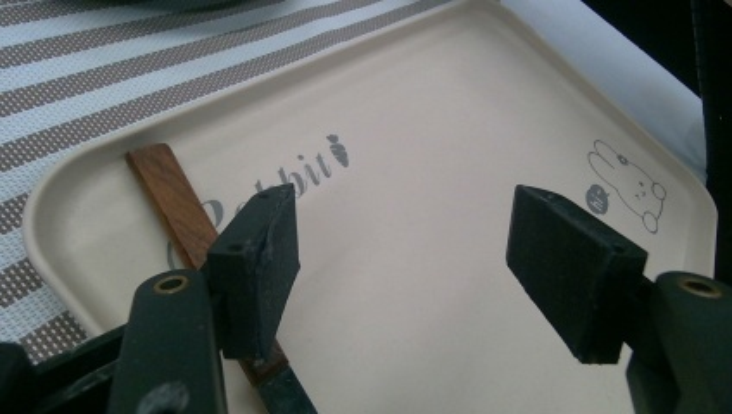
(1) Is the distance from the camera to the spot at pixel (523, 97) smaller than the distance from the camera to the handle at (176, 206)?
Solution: nope
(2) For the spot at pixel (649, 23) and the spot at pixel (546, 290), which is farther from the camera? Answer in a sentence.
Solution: The spot at pixel (649, 23) is further away.
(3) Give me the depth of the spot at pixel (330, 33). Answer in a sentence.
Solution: Its depth is about 24.4 cm.
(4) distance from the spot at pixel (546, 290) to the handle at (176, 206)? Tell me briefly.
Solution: About 12.2 cm, straight-line.
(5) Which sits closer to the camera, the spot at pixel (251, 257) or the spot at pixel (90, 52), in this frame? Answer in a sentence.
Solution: Pretty sure it's the spot at pixel (251, 257).
